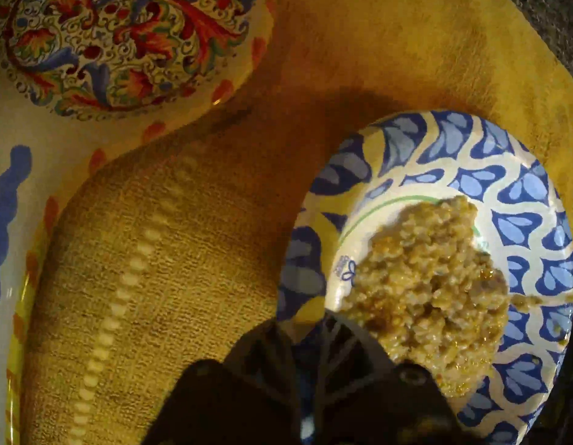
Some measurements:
> Tell me the distance from the viewpoint to the spot at pixel <157, 74>.
About 3.9 inches from the camera.
> Quick check: how far is the spot at pixel <114, 293> from the spot at pixel <157, 74>?
That's roughly 3.1 inches.
> How far from the spot at pixel <298, 63> is the spot at pixel <321, 86>?
Best guess: 0.6 inches.
